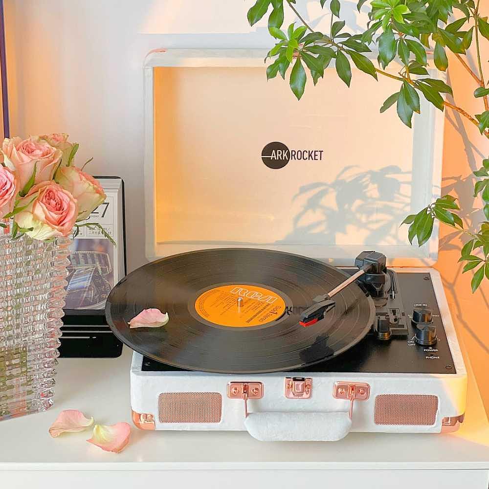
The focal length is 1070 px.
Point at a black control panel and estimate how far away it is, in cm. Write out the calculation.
Location: (391, 332)
Opposite edges: (142, 368), (440, 322)
Size in the image = sqrt((440 - 142)^2 + (368 - 322)^2) = 302 px
Actual size: about 32.1 cm
Distance from the camera = focal length * actual size / size in the image = 1070 * 32.1 / 302 = 113.7 cm
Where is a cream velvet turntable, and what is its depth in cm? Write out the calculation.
Location: (285, 261)
Opposite edges: (206, 53), (346, 431)
Size in the image = sqrt((346 - 206)^2 + (431 - 53)^2) = 403 px
Actual size: about 46.9 cm
Distance from the camera = focal length * actual size / size in the image = 1070 * 46.9 / 403 = 124.5 cm
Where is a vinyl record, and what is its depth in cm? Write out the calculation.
Location: (238, 311)
Opposite edges: (105, 307), (373, 315)
Size in the image = sqrt((373 - 105)^2 + (315 - 307)^2) = 268 px
Actual size: about 28.9 cm
Distance from the camera = focal length * actual size / size in the image = 1070 * 28.9 / 268 = 115.4 cm
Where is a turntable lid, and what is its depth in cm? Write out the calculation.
Location: (316, 176)
Opposite edges: (147, 135), (438, 191)
Size in the image = sqrt((438 - 147)^2 + (191 - 135)^2) = 296 px
Actual size: about 37.3 cm
Distance from the camera = focal length * actual size / size in the image = 1070 * 37.3 / 296 = 134.8 cm
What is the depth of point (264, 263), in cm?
125.7
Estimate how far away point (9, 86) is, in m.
1.33
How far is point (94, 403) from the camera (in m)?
1.17
